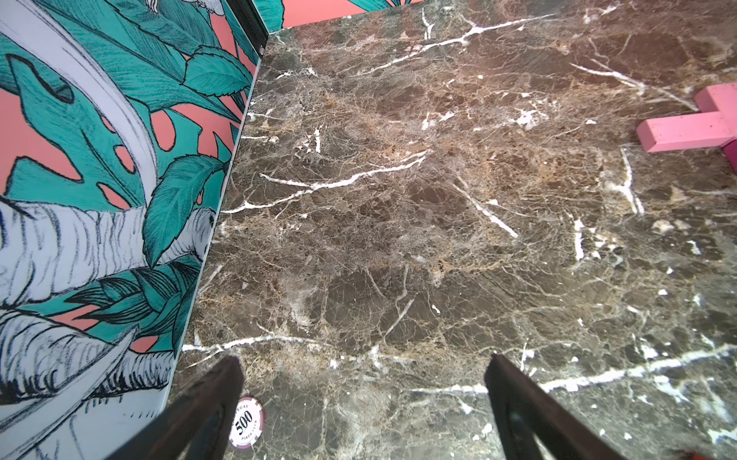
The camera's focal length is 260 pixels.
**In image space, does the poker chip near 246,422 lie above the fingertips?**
No.

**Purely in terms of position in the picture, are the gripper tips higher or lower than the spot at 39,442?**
Higher.

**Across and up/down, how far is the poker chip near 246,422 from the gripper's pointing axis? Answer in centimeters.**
Left 11 centimeters; down 19 centimeters.

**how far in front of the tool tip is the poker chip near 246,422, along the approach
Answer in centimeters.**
About 8 centimeters.

